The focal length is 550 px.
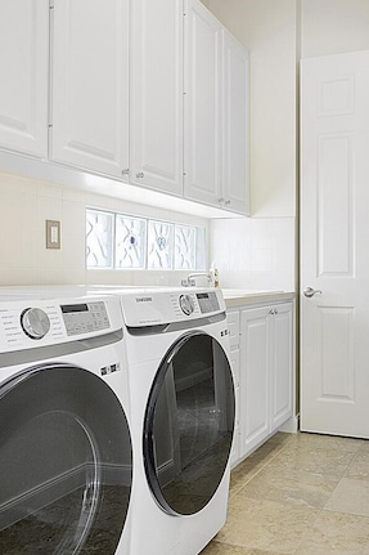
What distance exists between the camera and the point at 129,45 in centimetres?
237

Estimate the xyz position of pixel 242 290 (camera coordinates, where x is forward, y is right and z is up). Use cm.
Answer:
(360, 39, -9)

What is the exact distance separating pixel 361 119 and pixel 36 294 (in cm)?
256

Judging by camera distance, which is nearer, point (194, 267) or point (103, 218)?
point (103, 218)

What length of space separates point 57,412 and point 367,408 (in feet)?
8.39

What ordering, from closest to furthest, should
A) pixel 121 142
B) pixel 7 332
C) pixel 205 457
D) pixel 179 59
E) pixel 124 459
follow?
pixel 7 332 < pixel 124 459 < pixel 205 457 < pixel 121 142 < pixel 179 59

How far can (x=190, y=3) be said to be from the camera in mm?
2887

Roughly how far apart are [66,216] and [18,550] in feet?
5.23

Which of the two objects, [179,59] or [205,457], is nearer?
[205,457]

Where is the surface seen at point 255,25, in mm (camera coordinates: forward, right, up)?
(3775, 496, 1696)

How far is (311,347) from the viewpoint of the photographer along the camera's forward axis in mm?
3479

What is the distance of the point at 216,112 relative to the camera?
3228mm

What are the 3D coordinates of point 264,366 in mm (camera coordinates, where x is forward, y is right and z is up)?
(3044, 457, -501)

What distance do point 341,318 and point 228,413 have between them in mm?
1637

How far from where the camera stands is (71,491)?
49.5 inches

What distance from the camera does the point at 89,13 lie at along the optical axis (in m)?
2.13

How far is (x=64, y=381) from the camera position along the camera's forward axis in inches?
48.9

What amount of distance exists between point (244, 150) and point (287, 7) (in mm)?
1005

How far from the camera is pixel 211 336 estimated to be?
195 centimetres

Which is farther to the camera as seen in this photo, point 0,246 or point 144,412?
point 0,246

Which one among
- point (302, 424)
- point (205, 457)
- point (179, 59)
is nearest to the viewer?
point (205, 457)

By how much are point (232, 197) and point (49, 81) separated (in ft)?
5.42

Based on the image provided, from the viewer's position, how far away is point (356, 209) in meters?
3.38
